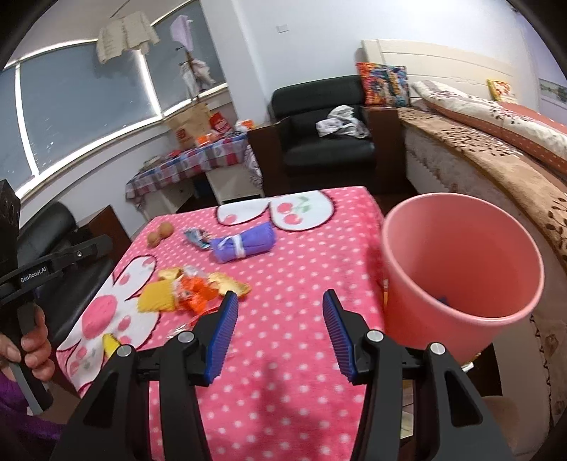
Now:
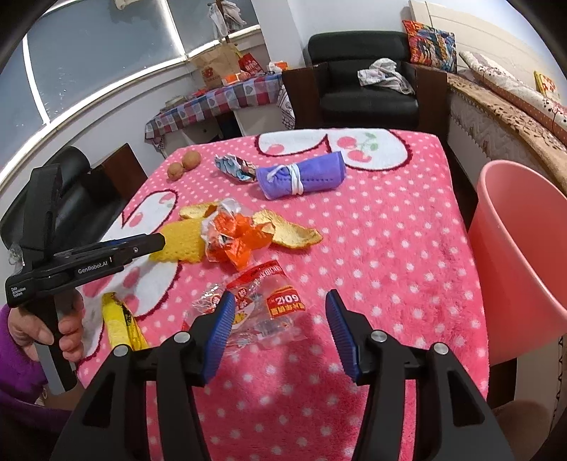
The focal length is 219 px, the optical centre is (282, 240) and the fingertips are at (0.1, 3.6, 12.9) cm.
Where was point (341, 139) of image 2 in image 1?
[280, 206]
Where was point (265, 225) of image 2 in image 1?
[212, 283]
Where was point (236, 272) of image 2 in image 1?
[196, 315]
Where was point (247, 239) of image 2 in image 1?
[202, 293]
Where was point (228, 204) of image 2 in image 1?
[189, 269]
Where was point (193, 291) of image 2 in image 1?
[169, 330]
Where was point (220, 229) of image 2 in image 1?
[184, 287]
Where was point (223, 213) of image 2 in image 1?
[186, 276]
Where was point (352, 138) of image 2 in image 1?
[290, 203]
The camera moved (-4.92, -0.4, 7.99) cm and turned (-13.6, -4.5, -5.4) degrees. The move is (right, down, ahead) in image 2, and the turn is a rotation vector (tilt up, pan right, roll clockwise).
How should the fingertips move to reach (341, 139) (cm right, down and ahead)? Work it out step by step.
Match in image 1: (280, 206)
Lens distortion: too large to triangulate
Depth by eye ≈ 29.1 cm
Right of the camera ≈ 8.8 cm
Down from the camera ≈ -14.9 cm
From the fingertips = (right, down, depth) - fingertips = (8.8, -14.9, 29.1) - (0.1, 3.6, 12.9) = (8.7, -18.5, 16.2) cm
Is that point where the fingertips would close? no
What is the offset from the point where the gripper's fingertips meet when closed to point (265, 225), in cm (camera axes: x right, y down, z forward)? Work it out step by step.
Match in image 1: (212, 283)
Lens distortion: too large to triangulate
Depth by eye ≈ 17.2 cm
Right of the camera = (x - centre x) · depth / focal length = (265 - 282) · 17.2 / 219 = -1.3 cm
Down from the camera = (y - centre y) · depth / focal length = (225 - 240) · 17.2 / 219 = -1.2 cm
From the fingertips = (right, down, depth) - fingertips = (-1.3, -1.2, 17.2) - (0.1, 3.6, 12.9) = (-1.4, -4.8, 4.3) cm
Is that point where the fingertips would close? no
